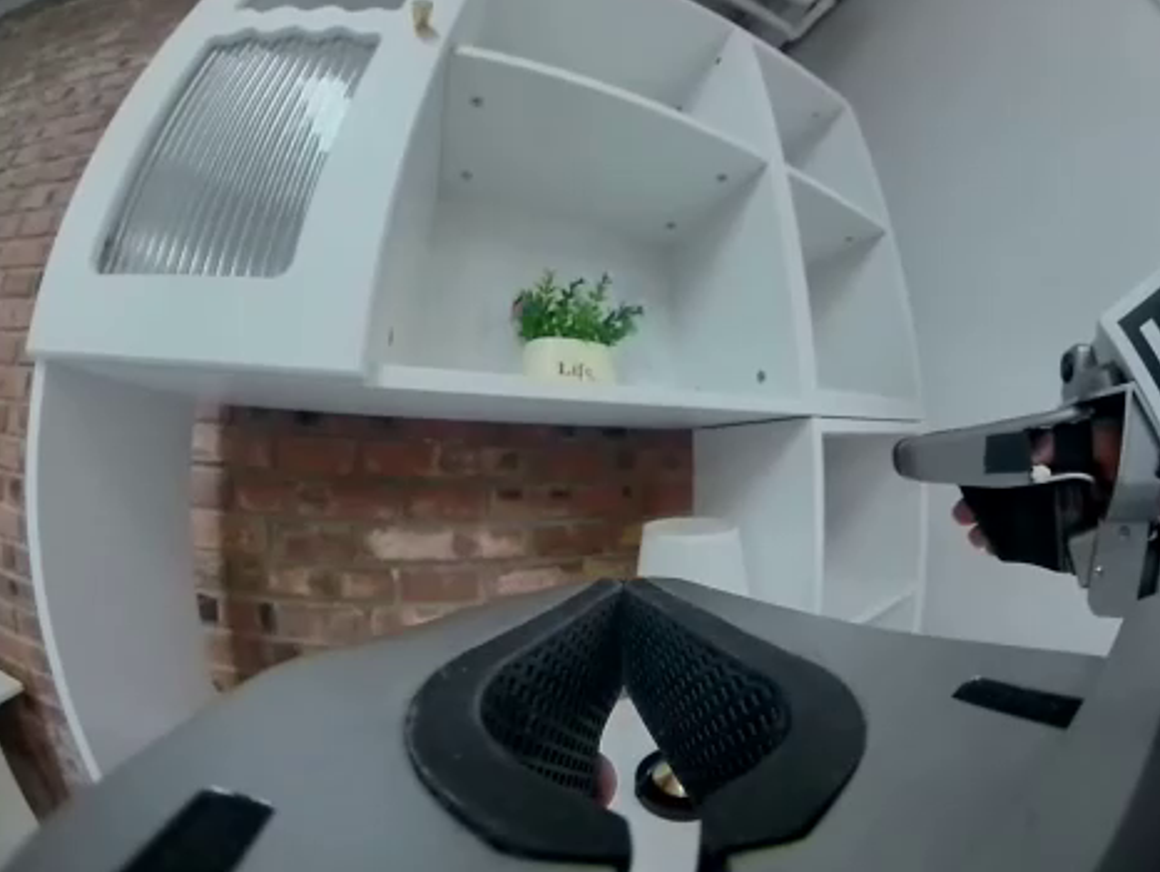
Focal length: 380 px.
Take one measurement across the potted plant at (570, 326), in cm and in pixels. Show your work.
Real span ≈ 14.9 cm
Endpoints: (517, 322), (634, 331)
Apparent span = √((634 − 517)² + (331 − 322)²) = 117 px
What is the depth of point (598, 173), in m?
0.45
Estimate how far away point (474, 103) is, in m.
0.33
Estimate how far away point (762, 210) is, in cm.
42.9
